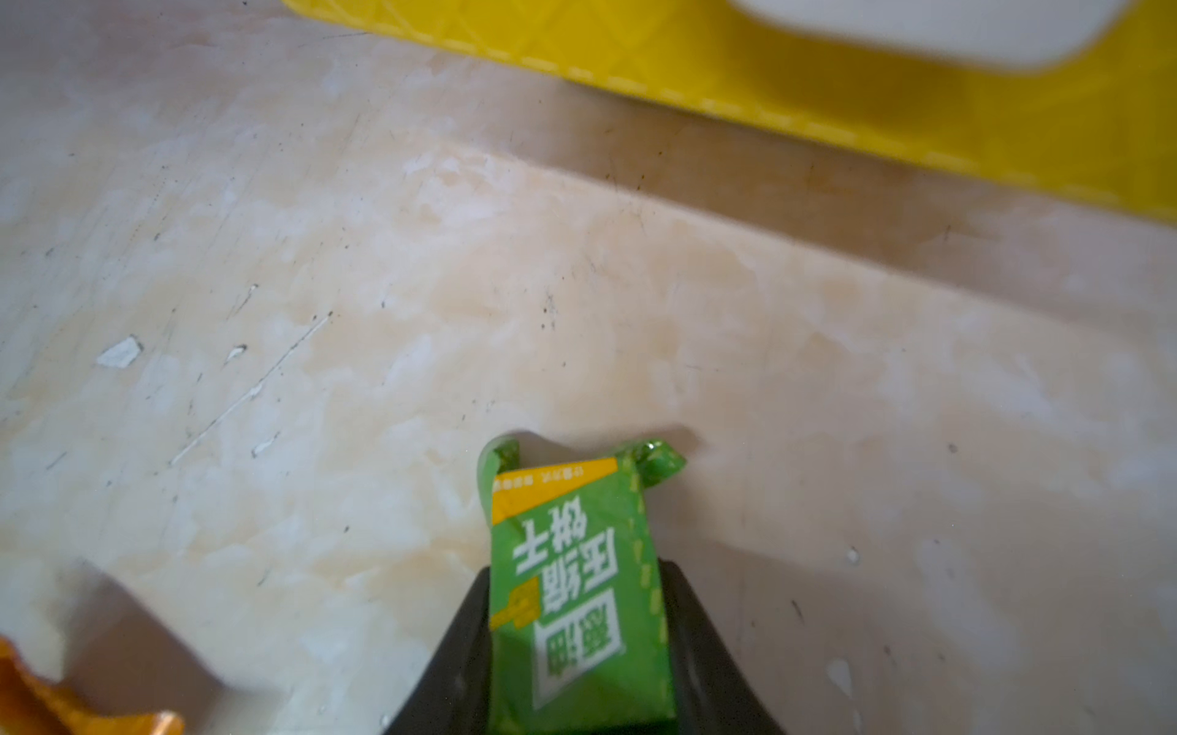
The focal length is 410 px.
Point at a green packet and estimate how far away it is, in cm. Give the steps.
Position in the image: (578, 614)
Endpoints: (490, 586), (660, 586)
Size in pixels = 660 − 490 = 170 px
Real size ≈ 3.1 cm
Distance = focal length × real size ÷ size in pixels = 410 × 3.1 ÷ 170 = 7.5 cm
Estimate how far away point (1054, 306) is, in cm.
12.5
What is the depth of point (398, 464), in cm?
11.5
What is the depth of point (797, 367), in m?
0.121
